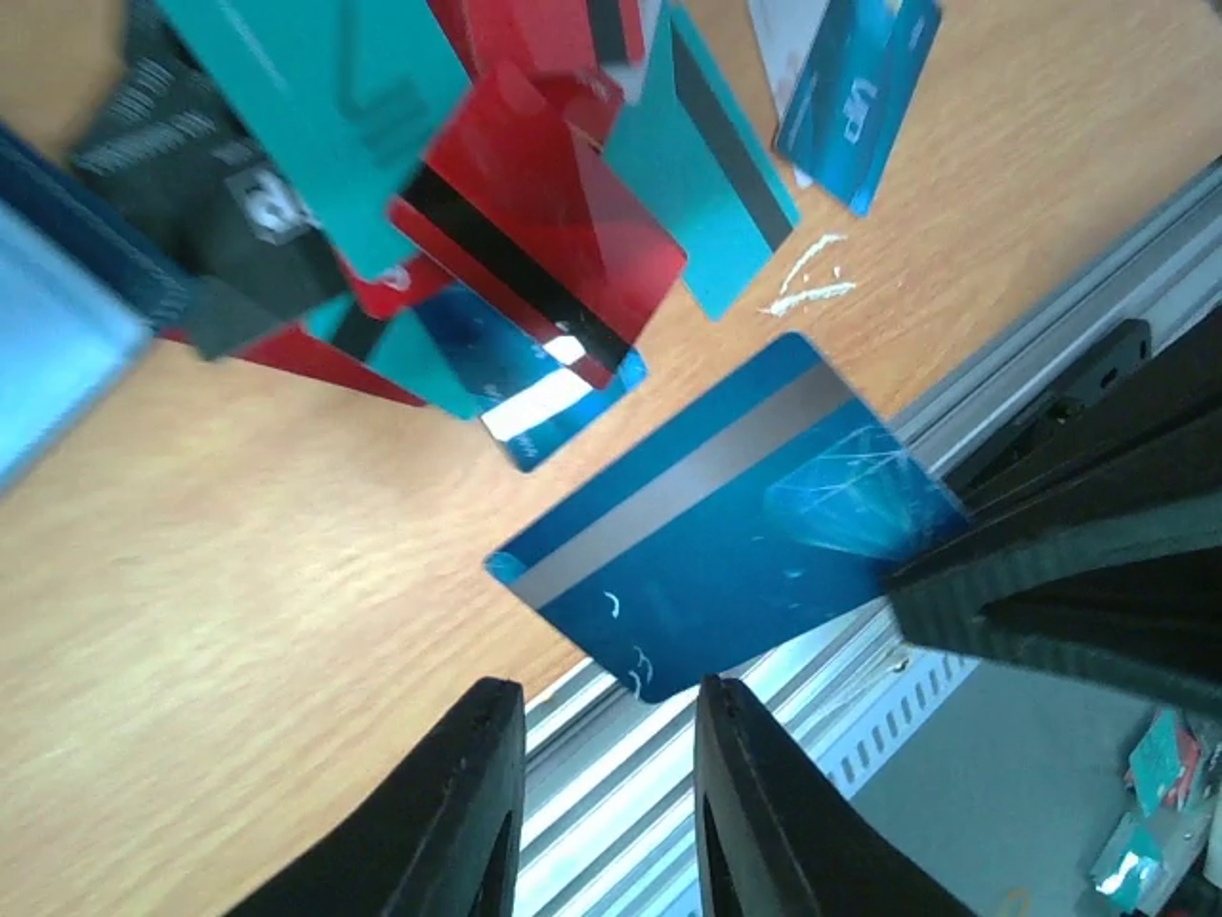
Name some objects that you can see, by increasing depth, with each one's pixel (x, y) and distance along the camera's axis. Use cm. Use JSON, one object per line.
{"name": "red plastic card", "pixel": [291, 350], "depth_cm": 19.1}
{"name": "red plastic card", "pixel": [415, 281], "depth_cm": 20.1}
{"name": "red plastic card", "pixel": [508, 199], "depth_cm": 20.7}
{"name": "red plastic card", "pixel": [590, 104], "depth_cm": 21.6}

